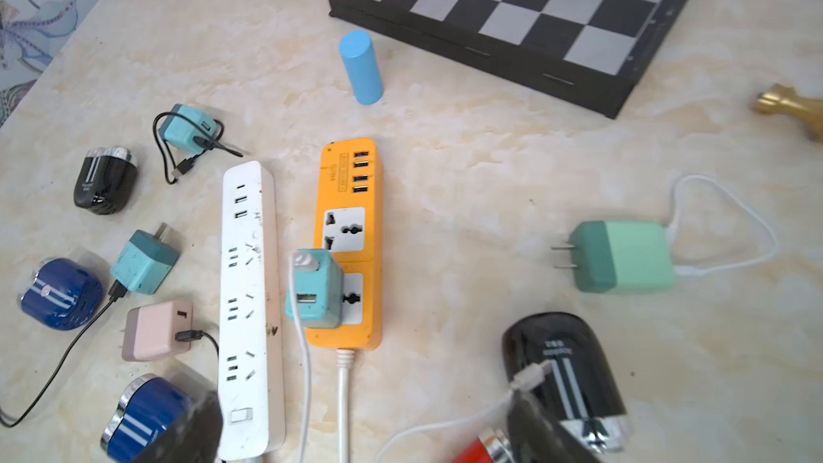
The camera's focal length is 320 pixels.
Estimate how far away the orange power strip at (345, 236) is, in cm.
24.4
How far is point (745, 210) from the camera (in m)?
0.220
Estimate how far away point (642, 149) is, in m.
0.251
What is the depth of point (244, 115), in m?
0.373
